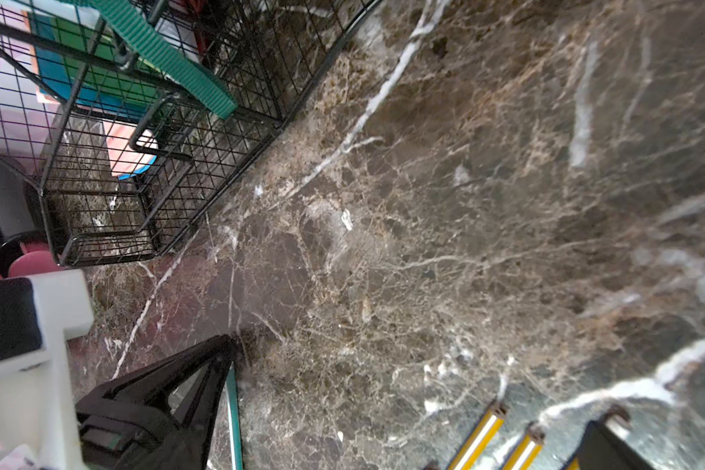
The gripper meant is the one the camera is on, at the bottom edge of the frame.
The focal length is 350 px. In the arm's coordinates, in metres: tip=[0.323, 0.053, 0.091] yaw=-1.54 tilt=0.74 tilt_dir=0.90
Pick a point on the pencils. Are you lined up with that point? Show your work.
Pencils: pixel (460, 469)
Where the gripper would land, going straight down: (483, 368)
Offset right in the picture ≈ -0.010 m
Offset up in the picture ≈ -0.047 m
Picture right, in the arm's axes = (cos(yaw), sin(yaw)) = (cos(-1.54), sin(-1.54)) = (0.031, -1.000)
Picture up, in the arm's axes = (-sin(yaw), cos(yaw)) = (1.000, 0.031)
Move = offset right × picture right + offset up × picture up = -0.010 × (0.031, -1.000) + (-0.047) × (1.000, 0.031) = (-0.047, 0.009) m
New position = tip + move = (0.323, 0.053) + (-0.047, 0.009) = (0.276, 0.062) m
Distance to move = √((-0.047)² + 0.009²) = 0.048 m
Lined up (within 0.02 m)? 0.048 ≥ 0.02, so no
